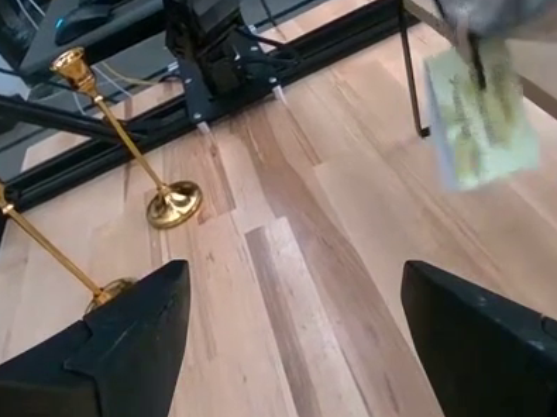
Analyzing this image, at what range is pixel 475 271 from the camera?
337 mm

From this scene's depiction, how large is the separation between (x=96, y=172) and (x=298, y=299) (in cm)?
37.6

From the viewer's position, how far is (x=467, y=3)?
16.4 cm

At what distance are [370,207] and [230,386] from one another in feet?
0.629

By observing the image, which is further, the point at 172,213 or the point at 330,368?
the point at 172,213

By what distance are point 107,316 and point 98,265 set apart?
1.467ft

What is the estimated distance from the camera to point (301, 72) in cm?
59.5

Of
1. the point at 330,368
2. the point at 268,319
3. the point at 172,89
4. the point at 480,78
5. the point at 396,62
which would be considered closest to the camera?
the point at 480,78

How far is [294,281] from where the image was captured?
1.263 feet

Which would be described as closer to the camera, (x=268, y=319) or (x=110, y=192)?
(x=268, y=319)

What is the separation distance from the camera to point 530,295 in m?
0.312

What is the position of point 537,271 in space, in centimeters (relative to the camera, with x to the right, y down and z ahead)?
(17.9, 4.3, 32.2)

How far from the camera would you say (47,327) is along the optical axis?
448mm

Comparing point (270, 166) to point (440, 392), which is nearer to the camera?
point (440, 392)

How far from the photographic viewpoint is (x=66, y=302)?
18.26 inches

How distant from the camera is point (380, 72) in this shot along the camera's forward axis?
545 millimetres

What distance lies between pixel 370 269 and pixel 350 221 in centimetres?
5.6

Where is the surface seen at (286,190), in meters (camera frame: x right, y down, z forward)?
(0.008, -0.018, 0.463)

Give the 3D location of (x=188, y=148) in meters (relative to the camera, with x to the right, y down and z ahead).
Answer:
(-0.116, -0.077, 0.579)

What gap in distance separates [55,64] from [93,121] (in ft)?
0.616

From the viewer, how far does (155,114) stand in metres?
0.625

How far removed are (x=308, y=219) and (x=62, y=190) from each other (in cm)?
37.4

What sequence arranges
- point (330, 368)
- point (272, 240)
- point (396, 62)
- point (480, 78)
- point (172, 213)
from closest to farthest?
point (480, 78) < point (330, 368) < point (272, 240) < point (172, 213) < point (396, 62)
